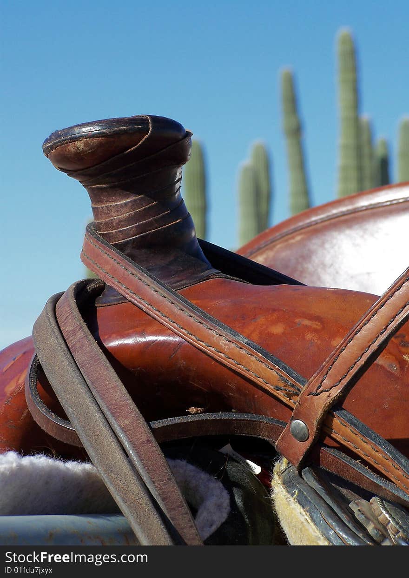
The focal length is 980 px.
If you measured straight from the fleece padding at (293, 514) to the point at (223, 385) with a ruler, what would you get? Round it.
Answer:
I'd say 0.09m.
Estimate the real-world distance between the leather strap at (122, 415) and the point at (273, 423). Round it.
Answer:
My estimate is 0.09m.
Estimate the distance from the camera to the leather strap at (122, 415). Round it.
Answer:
0.58m.
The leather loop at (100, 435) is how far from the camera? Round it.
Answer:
Somewhere near 0.58m.
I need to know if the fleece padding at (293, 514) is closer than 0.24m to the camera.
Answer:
Nope
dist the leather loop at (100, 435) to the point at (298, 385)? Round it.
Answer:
I get 0.12m.
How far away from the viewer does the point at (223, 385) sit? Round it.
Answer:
Somewhere near 0.61m.
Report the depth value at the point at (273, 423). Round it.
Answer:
Roughly 0.59m from the viewpoint.
